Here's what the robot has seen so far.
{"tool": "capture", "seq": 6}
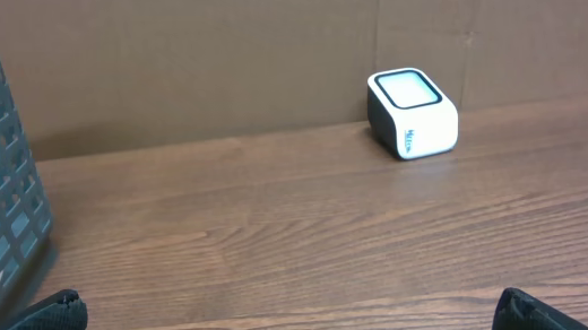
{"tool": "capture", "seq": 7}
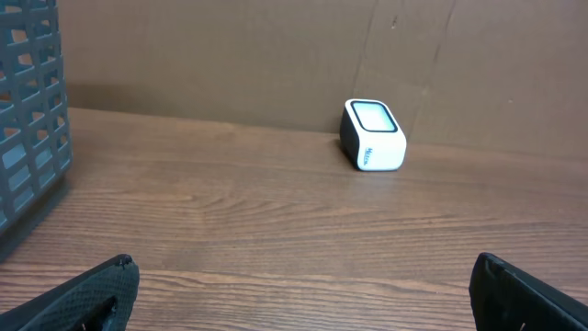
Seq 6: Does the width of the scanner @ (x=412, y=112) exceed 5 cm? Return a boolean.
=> true
